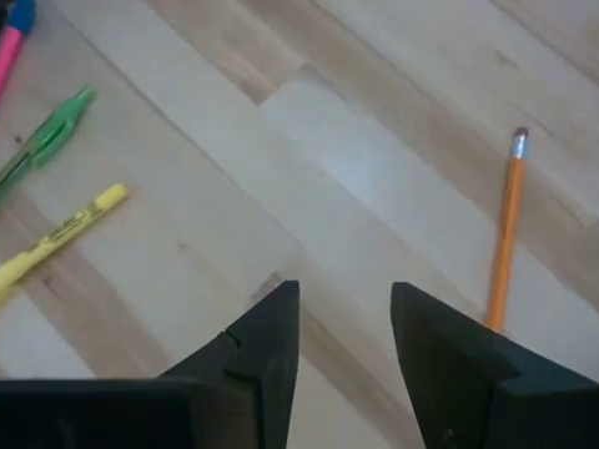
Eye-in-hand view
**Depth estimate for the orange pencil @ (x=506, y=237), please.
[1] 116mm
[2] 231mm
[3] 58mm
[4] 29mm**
[2] 231mm

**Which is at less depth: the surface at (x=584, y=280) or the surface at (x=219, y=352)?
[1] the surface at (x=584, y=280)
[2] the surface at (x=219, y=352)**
[2] the surface at (x=219, y=352)

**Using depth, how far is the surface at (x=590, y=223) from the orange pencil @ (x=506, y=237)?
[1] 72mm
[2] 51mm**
[2] 51mm

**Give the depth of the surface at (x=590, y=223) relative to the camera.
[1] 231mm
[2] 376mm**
[1] 231mm

